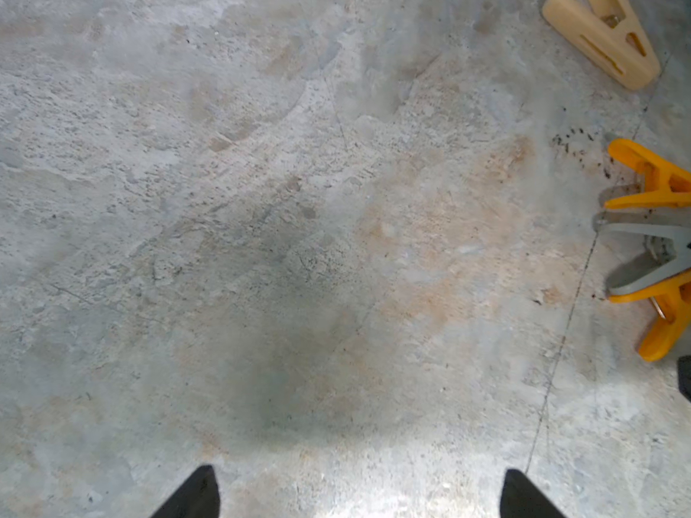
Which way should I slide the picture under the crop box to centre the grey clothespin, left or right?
left
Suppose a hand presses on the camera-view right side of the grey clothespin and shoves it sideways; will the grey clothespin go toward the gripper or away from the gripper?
toward the gripper
